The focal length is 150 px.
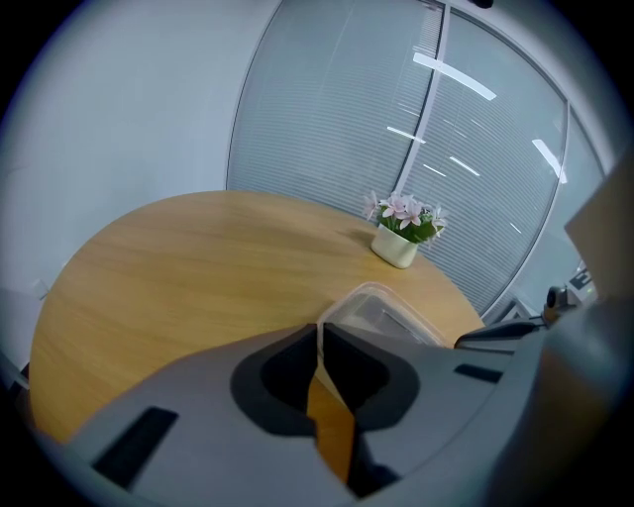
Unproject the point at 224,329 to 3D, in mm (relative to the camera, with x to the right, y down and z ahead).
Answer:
(-94, 77, 126)

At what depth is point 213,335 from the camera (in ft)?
0.383

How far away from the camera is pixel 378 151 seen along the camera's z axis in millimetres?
604

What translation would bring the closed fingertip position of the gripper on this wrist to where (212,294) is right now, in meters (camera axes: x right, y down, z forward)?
(-0.133, -0.004, 0.043)

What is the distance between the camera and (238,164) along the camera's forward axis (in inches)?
31.10

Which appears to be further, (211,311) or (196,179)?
(196,179)

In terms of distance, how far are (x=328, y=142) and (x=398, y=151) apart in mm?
344

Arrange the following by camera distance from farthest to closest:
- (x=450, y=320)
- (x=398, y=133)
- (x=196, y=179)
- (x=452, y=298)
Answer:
(x=196, y=179)
(x=398, y=133)
(x=452, y=298)
(x=450, y=320)

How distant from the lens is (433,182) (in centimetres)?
59.0

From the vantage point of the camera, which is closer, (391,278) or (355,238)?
(391,278)

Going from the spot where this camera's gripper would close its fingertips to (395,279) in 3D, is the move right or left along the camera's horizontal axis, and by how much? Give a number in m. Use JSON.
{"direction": "right", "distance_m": 0.166}

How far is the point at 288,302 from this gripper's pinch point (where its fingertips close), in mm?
85

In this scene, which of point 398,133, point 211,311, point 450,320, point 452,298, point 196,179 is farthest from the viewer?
point 196,179

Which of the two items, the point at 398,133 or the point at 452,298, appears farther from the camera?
the point at 398,133

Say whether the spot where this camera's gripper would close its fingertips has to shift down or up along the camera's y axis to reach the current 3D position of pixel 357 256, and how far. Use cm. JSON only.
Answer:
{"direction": "up", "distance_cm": 4.4}

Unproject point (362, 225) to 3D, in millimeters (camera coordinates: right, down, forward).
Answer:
(191, -120, 622)

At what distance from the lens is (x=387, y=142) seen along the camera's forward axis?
57.3cm

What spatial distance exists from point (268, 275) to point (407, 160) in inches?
30.34

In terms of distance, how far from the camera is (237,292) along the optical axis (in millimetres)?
169

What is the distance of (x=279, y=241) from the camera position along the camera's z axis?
1.007 ft

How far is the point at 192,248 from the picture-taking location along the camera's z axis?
204 millimetres

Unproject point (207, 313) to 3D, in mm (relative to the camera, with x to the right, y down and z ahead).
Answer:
(-118, 65, 132)

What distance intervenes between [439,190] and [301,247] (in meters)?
0.766

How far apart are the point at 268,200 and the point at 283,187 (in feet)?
0.996

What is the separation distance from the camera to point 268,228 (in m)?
0.342

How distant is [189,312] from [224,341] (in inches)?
2.06

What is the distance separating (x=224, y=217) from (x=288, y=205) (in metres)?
0.275
